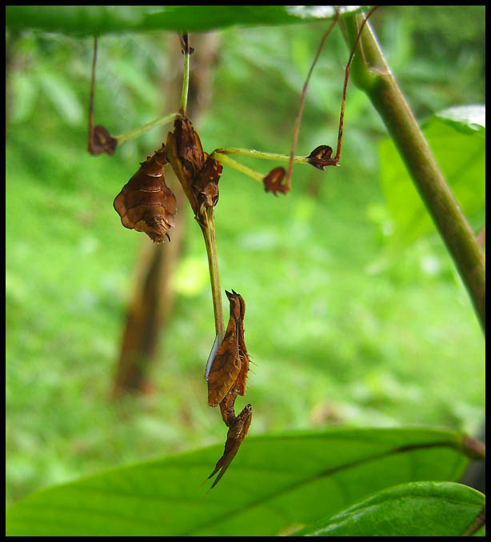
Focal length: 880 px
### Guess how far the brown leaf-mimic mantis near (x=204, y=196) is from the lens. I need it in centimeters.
About 16.4 centimeters from the camera.

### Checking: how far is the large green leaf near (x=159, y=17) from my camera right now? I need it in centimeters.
About 12.3 centimeters.

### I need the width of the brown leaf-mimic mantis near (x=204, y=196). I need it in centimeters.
Roughly 4.2 centimeters.

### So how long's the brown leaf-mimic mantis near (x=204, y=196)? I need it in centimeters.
I'd say 8.3 centimeters.

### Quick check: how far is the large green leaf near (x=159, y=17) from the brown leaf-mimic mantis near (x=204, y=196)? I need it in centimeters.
Approximately 4.6 centimeters.

